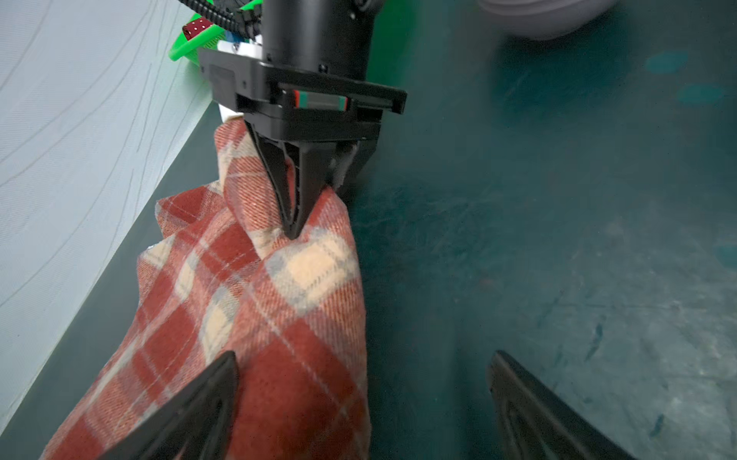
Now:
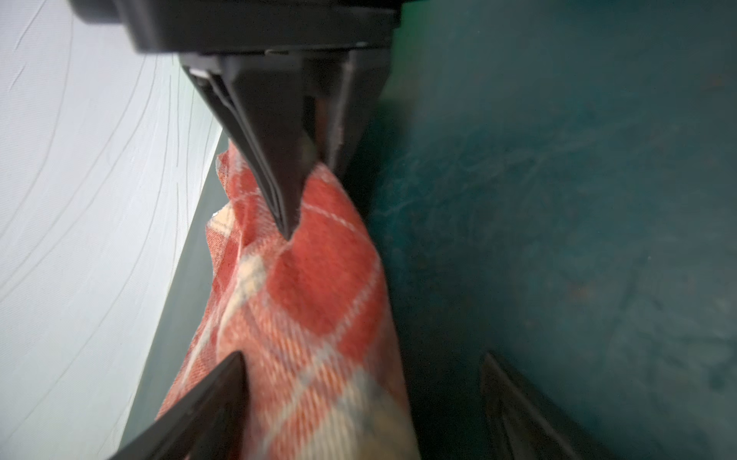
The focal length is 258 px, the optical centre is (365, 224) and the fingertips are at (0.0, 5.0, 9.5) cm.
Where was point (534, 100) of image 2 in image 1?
[471, 169]
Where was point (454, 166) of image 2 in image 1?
[419, 201]
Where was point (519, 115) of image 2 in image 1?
[462, 176]
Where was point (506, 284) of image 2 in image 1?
[446, 276]
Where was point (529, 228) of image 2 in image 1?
[461, 244]
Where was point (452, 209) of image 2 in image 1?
[416, 227]
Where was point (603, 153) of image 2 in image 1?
[504, 206]
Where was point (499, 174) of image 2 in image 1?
[447, 210]
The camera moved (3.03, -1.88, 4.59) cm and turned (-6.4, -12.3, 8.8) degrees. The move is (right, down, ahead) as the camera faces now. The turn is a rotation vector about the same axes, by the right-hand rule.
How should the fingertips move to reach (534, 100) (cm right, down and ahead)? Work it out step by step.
Match in image 1: (471, 169)
Lens distortion: small
With the camera's turn undone = (471, 169) rotated by (6.4, 12.3, -8.8) degrees = (534, 106)
Shift in y = 106 − 100 = 6 px, too small to triangulate
Estimated depth ≈ 10.9 cm
Right of the camera ≈ 7.1 cm
Down from the camera ≈ -4.9 cm
Offset = (right, down, depth) − fingertips = (7.1, -4.9, 10.9) − (0.0, 5.0, 9.5) = (7.1, -9.9, 1.4) cm
Between the fingers? no
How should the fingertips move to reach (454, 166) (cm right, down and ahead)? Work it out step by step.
Match in image 1: (419, 201)
Lens distortion: small
With the camera's turn undone = (419, 201) rotated by (6.4, 12.3, -8.8) degrees = (475, 156)
Shift in x = 475 − 454 = 21 px
Pixels from centre = 475 − 365 = 110 px
Depth = (focal length × move right − pixels from centre × move ahead) / shift = (258 × 3.03 − 110 × 4.59) / 21 = (781.74 − 504.9) / 21 = 276.84 / 21 = 13.2 cm
Right of the camera ≈ 4.5 cm
Down from the camera ≈ -2.8 cm
Offset = (right, down, depth) − fingertips = (4.5, -2.8, 13.2) − (0.0, 5.0, 9.5) = (4.5, -7.8, 3.7) cm
Between the fingers? no
